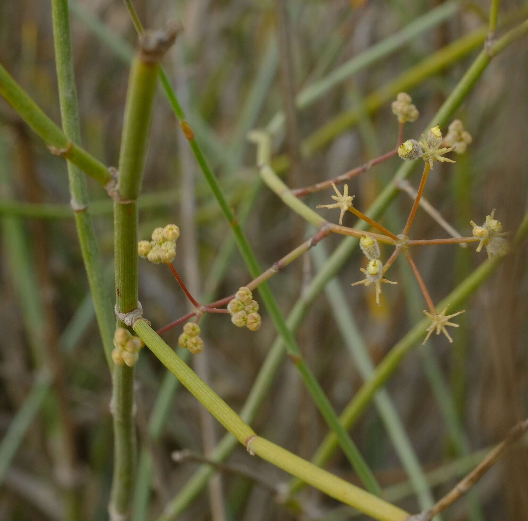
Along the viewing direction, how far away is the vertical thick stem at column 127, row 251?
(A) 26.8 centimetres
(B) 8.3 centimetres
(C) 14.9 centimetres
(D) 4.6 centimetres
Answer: (C) 14.9 centimetres
